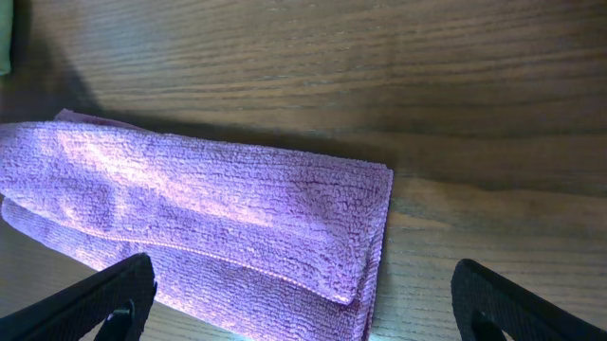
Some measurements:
Along the gripper's pointing direction, the purple fabric at pixel (x=253, y=219) lies ahead of the fingertips by three inches.
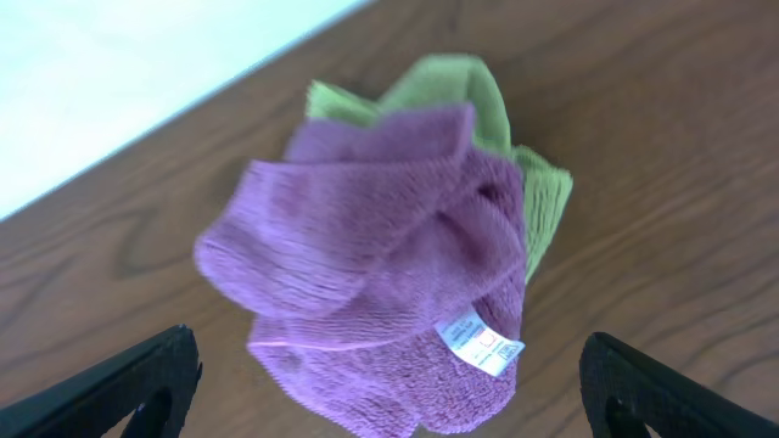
Along the gripper's pointing direction, the purple fabric at pixel (x=363, y=239) lies ahead of the fingertips by three inches.
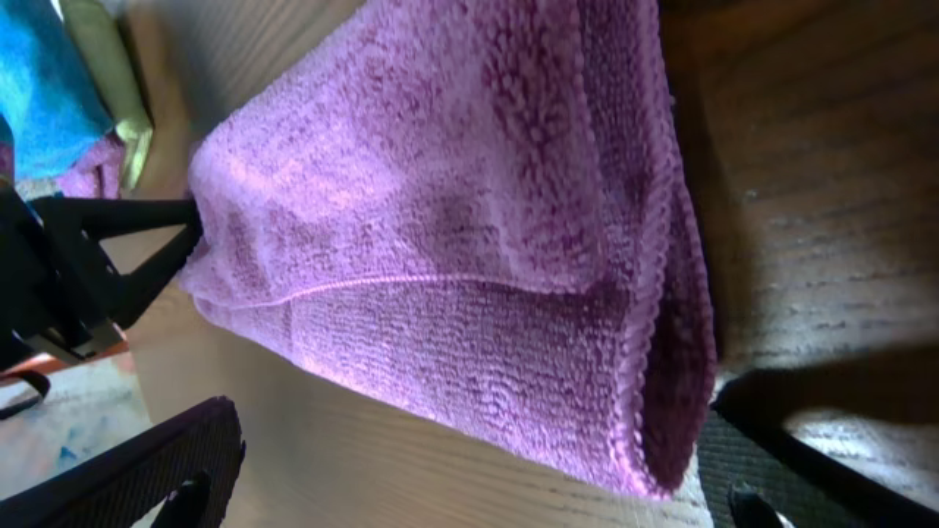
Along the gripper's pointing direction, the yellow-green cloth at pixel (x=90, y=22) lies ahead of the fingertips by twelve inches.
